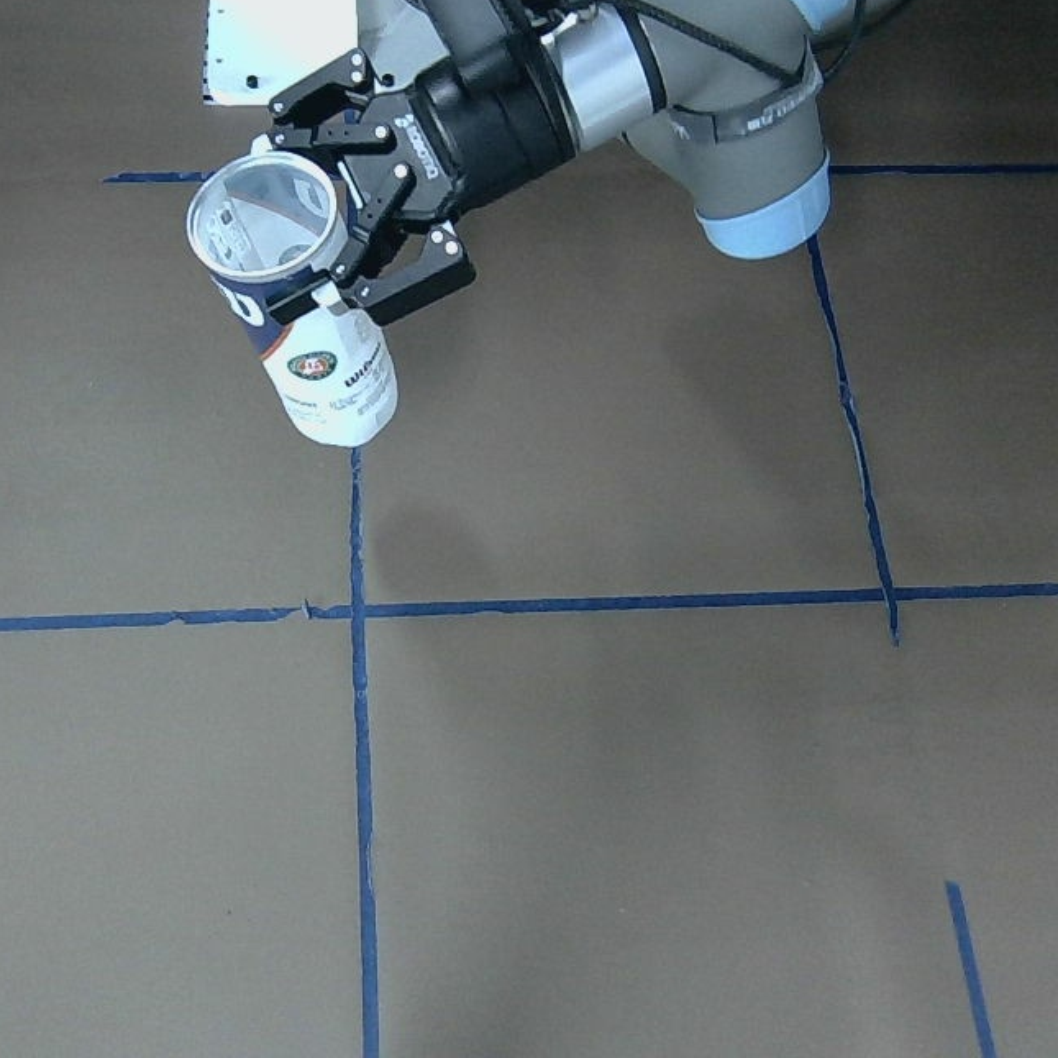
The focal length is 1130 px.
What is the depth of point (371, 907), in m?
0.752
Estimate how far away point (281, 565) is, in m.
0.848
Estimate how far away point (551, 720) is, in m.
0.809
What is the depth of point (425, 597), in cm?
84.2
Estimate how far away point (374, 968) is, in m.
0.738
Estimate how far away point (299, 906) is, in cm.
75.2
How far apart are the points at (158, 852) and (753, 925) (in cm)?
40.2
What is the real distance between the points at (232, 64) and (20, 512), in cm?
45.1
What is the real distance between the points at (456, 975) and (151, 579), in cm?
35.0
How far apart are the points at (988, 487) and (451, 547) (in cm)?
43.1
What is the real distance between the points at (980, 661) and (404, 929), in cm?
46.5
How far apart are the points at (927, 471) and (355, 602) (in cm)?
46.8
